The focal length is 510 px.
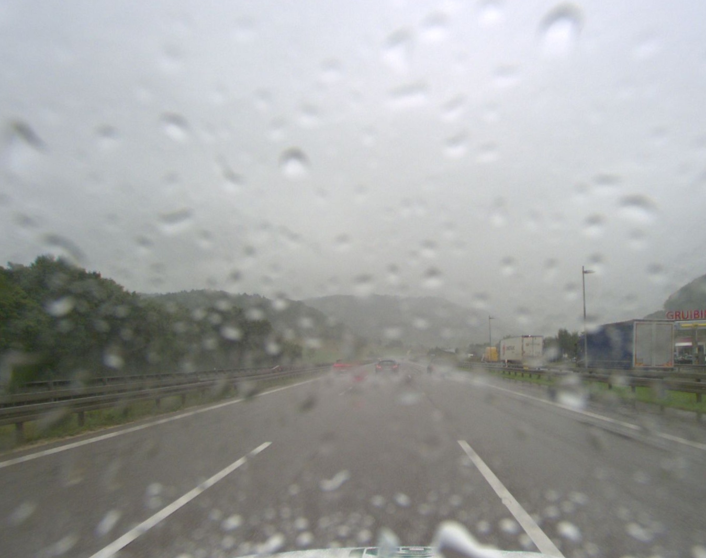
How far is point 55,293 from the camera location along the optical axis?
4975 centimetres

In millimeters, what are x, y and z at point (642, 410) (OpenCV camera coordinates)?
(18023, 8007, 29631)

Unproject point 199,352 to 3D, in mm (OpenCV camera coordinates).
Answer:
(-23546, 11463, 79225)

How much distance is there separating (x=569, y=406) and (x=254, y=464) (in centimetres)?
1035

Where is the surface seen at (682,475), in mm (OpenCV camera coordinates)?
(4032, 2355, 5672)

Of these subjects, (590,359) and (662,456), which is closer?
(662,456)

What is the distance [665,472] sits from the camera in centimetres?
584

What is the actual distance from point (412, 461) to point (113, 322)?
54515 millimetres

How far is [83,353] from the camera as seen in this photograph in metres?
52.7

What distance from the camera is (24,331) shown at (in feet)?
141

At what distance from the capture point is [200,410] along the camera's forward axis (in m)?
15.6

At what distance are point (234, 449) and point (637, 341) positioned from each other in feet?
95.7

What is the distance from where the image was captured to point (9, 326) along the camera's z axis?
41.7 metres

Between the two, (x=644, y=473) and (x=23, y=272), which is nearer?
(x=644, y=473)

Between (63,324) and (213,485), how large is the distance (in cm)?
4970

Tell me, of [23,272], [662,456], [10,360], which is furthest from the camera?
[23,272]

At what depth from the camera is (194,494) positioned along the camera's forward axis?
18.3 ft

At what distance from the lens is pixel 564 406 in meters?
14.1

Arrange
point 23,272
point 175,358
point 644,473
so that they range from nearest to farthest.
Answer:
point 644,473
point 23,272
point 175,358

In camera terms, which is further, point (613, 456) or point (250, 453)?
point (250, 453)

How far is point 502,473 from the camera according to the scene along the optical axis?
6234 millimetres

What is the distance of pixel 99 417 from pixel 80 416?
1.44ft

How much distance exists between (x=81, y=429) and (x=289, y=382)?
834 inches
